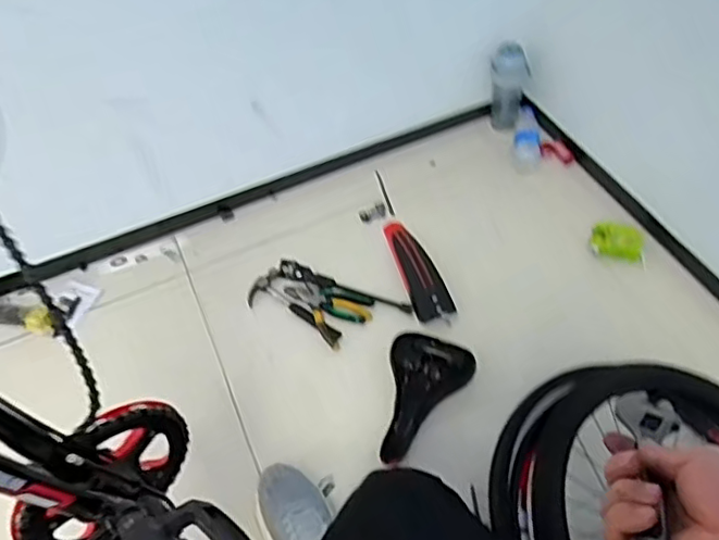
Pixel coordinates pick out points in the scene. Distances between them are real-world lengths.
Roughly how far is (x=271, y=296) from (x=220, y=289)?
11.3cm

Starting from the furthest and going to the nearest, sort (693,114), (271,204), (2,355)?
(271,204) > (2,355) > (693,114)

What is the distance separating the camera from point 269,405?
1208 millimetres

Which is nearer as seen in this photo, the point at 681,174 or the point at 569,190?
the point at 681,174

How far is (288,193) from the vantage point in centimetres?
151.5

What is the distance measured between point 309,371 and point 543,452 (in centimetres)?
48.2

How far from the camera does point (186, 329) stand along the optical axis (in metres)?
1.31

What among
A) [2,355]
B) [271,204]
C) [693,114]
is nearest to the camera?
[693,114]

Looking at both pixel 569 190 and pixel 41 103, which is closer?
pixel 41 103

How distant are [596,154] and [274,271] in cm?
76.6

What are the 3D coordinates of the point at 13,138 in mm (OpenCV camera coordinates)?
(-616, -239, 1196)

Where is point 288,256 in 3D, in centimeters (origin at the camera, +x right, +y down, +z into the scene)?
(-14.8, -3.0, 138.0)

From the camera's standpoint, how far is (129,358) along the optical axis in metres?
1.28

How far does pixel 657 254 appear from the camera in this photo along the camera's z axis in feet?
4.25

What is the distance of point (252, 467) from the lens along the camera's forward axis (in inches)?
44.93

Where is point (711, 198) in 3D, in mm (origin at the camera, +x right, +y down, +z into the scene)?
(680, -137, 1147)

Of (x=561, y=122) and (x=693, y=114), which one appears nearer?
(x=693, y=114)

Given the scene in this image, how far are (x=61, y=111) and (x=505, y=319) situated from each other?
914mm

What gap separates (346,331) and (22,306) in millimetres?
657

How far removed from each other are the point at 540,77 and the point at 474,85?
0.15 m

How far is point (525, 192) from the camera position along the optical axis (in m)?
1.44

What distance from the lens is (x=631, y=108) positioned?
122.5 cm

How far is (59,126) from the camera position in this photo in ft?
4.03
